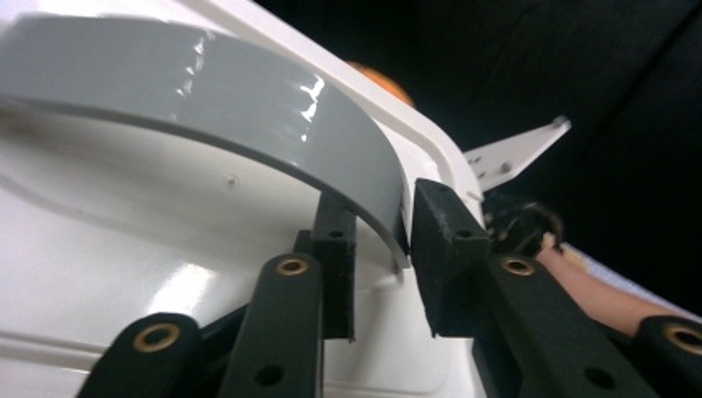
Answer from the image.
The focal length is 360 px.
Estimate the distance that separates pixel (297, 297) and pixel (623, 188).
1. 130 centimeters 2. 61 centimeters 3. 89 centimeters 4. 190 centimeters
1
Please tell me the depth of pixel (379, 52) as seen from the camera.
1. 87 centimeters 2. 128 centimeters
2
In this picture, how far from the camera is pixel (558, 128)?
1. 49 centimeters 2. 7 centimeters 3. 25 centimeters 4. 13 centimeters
3
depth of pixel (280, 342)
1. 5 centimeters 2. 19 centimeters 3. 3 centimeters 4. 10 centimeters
1
